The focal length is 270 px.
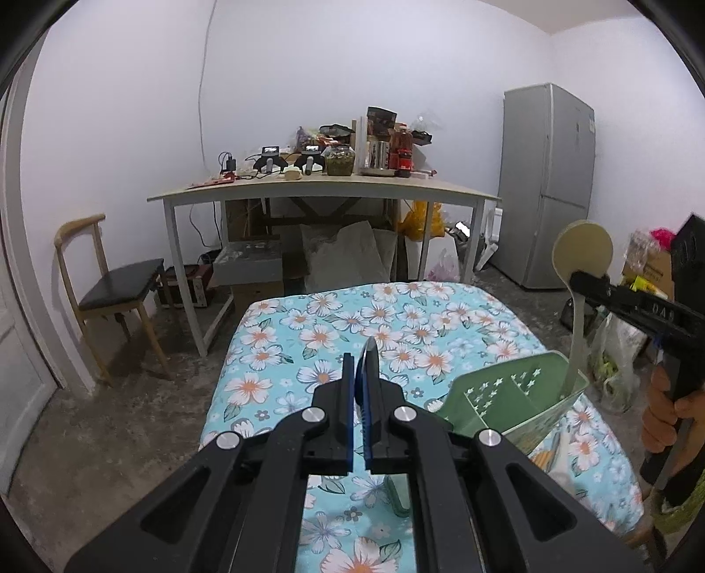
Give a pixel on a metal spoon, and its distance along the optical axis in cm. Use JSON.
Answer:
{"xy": [369, 353], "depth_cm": 11.9}

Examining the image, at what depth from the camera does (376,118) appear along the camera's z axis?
55.90 inches

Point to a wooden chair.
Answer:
(115, 282)

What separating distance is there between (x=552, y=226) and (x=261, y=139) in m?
2.30

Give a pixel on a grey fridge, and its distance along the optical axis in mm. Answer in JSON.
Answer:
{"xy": [547, 185], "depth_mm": 1418}

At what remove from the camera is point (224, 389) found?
341 millimetres

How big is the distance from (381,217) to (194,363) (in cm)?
138.7

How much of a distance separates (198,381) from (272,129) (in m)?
1.80

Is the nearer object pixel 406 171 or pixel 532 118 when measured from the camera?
pixel 406 171

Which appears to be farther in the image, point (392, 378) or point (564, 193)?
point (564, 193)

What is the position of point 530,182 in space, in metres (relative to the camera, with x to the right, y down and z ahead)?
(1.335, -0.857, 1.577)

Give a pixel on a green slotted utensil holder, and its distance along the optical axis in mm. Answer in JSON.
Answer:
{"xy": [520, 397], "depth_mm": 211}

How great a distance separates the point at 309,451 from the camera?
0.07 metres

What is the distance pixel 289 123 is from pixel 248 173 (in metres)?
0.89

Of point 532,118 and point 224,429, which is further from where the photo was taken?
point 532,118

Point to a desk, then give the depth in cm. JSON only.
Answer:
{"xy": [317, 189], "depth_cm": 77.8}

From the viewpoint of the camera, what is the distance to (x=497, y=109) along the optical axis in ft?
5.50

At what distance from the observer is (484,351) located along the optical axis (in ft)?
1.39

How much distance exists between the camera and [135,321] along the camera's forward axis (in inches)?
45.67

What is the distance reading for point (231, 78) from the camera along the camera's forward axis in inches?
57.86

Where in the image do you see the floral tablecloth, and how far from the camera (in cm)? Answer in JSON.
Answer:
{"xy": [309, 340], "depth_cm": 45.6}

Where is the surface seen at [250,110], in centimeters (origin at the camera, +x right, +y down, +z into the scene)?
(-79.5, -144.5, 162.8)

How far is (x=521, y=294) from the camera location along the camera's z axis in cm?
176.0
